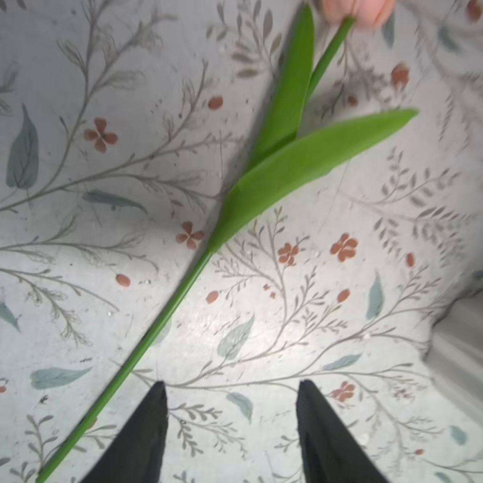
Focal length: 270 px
### To crop away whatever lies beyond the tall peach-pink rose at pixel <372, 19>, on the side opposite the green stem at pixel <189, 279>, which edge of the image would you trim, left or right?
Right.

### If this image were a map with north pointing up, which of the green stem at pixel <189, 279> or the tall peach-pink rose at pixel <372, 19> would lie further north?
The tall peach-pink rose.

### Which way should the tall peach-pink rose at pixel <372, 19> slide to get farther from the centre of the photo, right or left?
Right.

